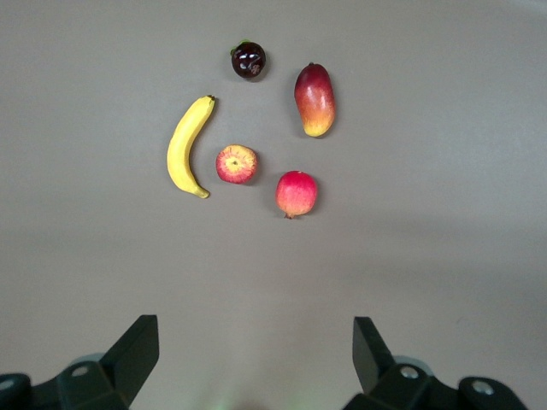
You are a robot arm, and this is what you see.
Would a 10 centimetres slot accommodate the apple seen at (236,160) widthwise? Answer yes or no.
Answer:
yes
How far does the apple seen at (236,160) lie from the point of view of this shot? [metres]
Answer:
About 0.579 metres.
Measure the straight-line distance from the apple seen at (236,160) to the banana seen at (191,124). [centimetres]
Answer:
approx 11.4 centimetres
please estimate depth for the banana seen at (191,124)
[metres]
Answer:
0.605 metres from the camera.
